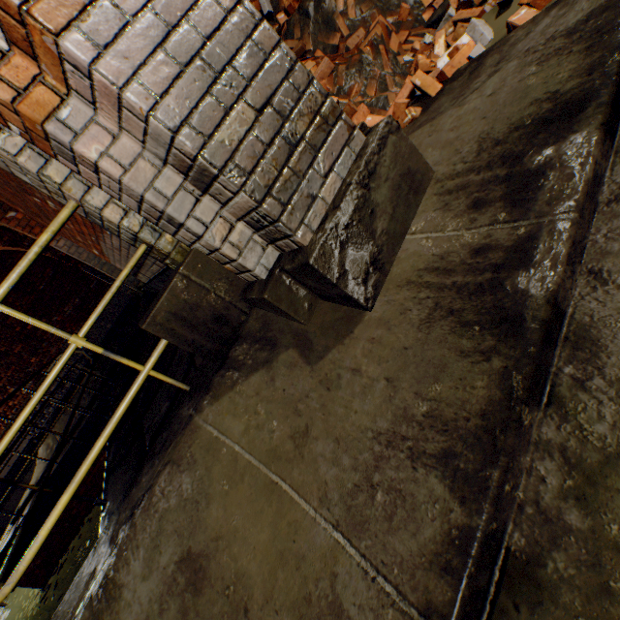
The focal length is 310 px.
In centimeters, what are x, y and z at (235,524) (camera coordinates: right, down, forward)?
(-31, 89, 129)

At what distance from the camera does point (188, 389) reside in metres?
1.93

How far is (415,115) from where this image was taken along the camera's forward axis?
2275 mm

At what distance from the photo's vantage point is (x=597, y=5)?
4.78 feet

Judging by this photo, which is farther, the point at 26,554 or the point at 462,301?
the point at 26,554

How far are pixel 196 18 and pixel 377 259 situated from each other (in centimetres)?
114

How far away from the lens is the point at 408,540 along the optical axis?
87 cm

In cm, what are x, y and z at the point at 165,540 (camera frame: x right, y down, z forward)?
(-65, 104, 140)

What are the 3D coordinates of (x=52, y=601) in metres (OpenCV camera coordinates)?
(-10.25, 11.61, 12.36)

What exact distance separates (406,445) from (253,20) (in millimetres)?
1692

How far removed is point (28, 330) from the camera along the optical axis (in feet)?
29.1

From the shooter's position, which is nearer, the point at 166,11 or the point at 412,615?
the point at 412,615

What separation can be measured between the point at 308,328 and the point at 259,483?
0.73 meters

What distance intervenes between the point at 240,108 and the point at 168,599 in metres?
2.01

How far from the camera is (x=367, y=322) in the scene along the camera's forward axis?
1.42 m

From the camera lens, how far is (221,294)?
5.71ft

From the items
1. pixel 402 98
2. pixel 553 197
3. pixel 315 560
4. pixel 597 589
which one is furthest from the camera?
pixel 402 98

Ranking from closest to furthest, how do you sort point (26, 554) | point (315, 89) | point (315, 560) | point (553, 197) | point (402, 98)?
1. point (315, 560)
2. point (553, 197)
3. point (315, 89)
4. point (26, 554)
5. point (402, 98)

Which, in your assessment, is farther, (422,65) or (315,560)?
(422,65)

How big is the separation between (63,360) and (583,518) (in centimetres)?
212

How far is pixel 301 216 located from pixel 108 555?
6.18 ft

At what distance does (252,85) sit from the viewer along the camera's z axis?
4.04ft

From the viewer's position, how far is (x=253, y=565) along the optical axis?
3.84 ft
